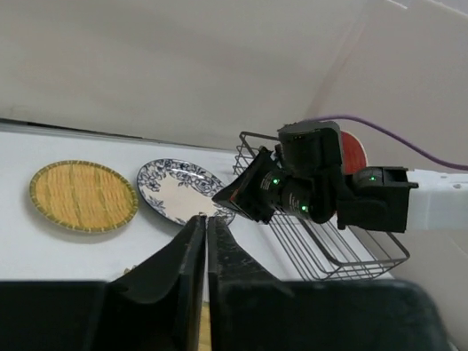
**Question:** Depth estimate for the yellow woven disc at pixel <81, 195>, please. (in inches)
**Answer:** 23.5 inches

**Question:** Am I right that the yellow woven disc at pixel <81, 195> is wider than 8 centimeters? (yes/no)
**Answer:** yes

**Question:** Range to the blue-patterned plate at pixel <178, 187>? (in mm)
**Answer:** 733 millimeters

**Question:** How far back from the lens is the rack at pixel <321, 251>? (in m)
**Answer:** 0.780 meters

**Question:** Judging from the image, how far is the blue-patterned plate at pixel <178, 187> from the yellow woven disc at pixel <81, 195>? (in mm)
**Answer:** 204 millimeters

